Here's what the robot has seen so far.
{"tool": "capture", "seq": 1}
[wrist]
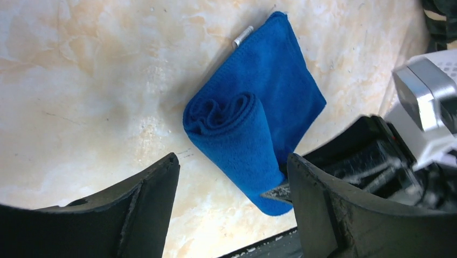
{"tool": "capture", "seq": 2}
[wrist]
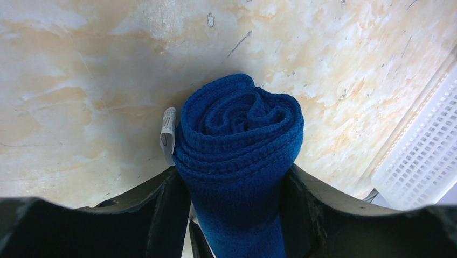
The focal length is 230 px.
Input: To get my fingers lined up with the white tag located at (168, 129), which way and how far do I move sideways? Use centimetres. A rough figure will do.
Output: 3 cm left
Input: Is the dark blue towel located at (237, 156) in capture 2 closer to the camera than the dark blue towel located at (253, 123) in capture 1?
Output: yes
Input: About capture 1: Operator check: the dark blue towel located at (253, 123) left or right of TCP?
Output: right
